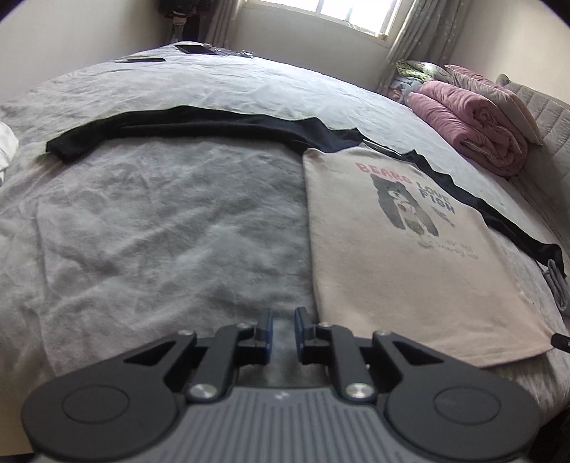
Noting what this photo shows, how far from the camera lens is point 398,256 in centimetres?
25.7

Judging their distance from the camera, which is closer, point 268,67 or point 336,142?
point 336,142

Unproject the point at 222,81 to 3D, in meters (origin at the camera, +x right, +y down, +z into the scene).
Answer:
(-0.161, -0.464, 0.613)

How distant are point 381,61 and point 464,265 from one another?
257.6 cm

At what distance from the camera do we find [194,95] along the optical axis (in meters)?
0.475

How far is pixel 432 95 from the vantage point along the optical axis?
1.113m

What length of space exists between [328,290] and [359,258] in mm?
58

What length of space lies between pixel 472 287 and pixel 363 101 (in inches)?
37.36

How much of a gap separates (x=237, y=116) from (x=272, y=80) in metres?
0.516

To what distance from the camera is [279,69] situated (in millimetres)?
1044

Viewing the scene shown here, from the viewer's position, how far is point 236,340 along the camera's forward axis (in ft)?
0.307

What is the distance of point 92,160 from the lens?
246 mm

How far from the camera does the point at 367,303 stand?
0.204 meters

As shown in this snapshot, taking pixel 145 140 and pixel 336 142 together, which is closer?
pixel 145 140

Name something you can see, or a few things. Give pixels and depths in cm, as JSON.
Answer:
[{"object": "grey blanket", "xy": [150, 228], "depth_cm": 20.2}]

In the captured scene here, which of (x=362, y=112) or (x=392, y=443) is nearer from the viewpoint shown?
(x=392, y=443)

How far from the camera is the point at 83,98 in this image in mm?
383

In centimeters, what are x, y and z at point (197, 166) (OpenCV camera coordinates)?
(-9.3, -9.4, 27.7)
